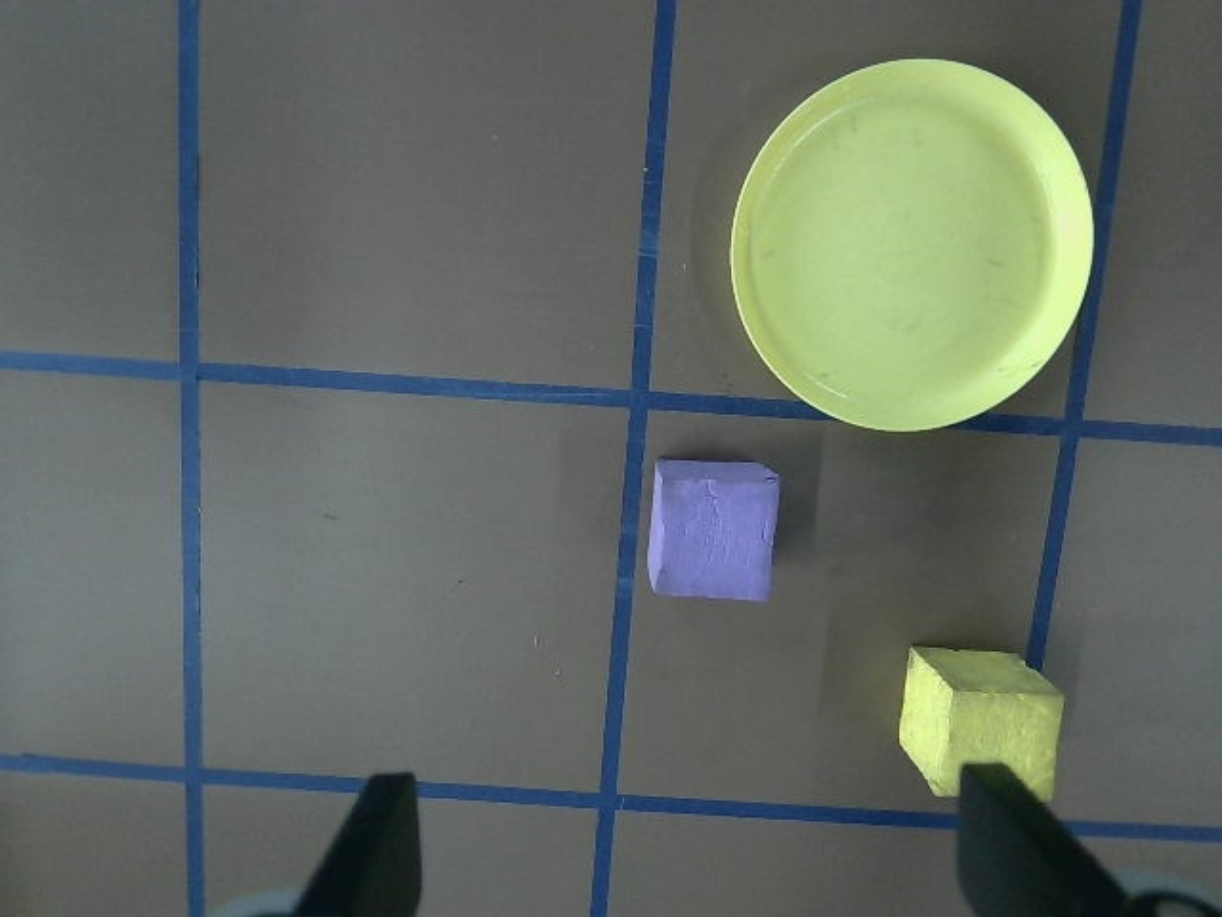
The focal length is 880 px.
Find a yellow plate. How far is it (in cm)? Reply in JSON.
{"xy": [913, 237], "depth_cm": 46.1}
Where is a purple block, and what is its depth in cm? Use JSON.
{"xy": [715, 507], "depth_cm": 43.0}
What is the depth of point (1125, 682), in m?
0.507
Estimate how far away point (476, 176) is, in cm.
45.8
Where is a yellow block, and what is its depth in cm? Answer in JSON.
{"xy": [978, 707], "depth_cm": 44.6}
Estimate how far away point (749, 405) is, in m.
0.479
